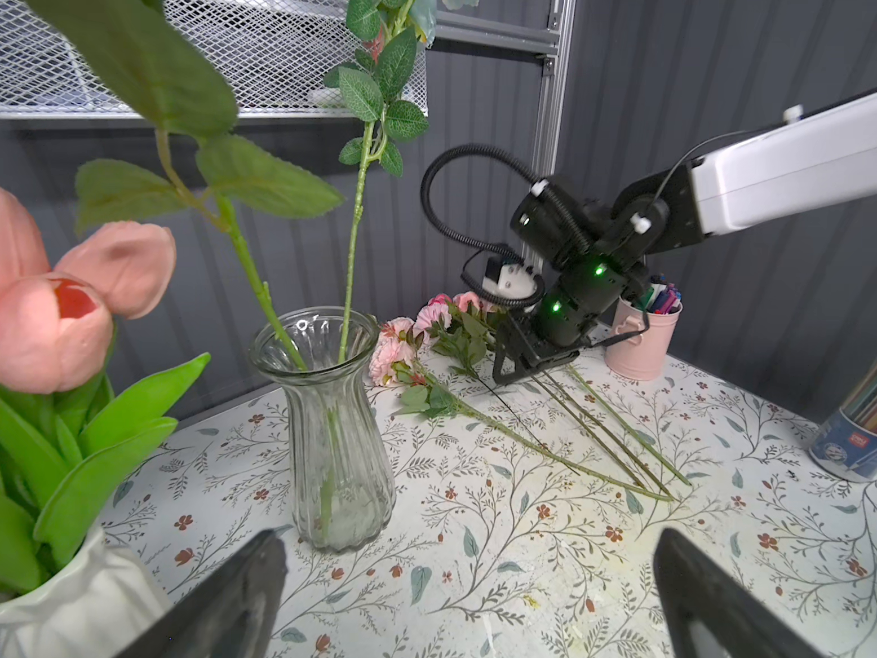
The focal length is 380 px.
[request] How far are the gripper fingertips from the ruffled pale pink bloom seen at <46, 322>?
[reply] About 15.7 centimetres.
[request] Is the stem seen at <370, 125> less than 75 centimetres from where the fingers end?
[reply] Yep.
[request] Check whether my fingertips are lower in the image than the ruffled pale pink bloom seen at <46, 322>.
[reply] Yep.
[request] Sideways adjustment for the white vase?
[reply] Left by 19.8 centimetres.
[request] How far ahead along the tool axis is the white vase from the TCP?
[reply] About 4.7 centimetres.
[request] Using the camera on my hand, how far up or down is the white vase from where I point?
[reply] Down by 12.1 centimetres.
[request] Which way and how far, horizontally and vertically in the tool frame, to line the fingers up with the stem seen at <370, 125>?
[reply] Left by 8.1 centimetres and up by 9.0 centimetres.
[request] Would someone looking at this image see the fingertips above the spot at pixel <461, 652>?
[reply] Yep.
